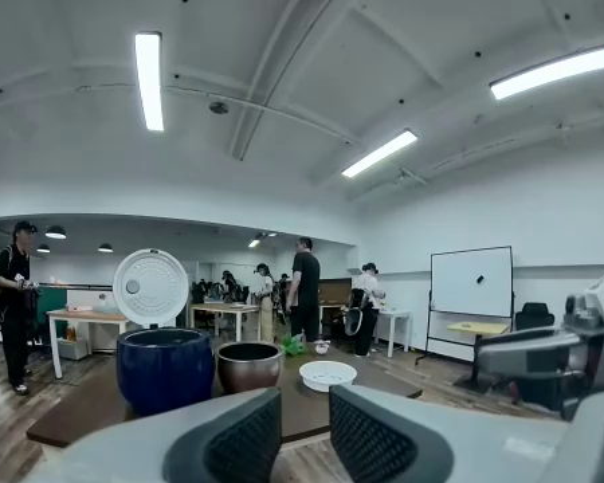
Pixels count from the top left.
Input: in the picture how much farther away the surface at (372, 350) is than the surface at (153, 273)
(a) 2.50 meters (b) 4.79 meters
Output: a
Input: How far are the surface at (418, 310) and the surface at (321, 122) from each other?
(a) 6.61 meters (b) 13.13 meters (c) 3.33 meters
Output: c
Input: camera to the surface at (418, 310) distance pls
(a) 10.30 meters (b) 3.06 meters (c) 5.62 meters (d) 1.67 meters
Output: b
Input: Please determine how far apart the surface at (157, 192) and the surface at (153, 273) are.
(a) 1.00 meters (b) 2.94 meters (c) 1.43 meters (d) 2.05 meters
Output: b
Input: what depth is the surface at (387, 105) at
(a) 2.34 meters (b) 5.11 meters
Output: a
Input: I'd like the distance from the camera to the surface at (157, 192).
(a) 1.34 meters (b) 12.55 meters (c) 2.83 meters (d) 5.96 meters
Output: c
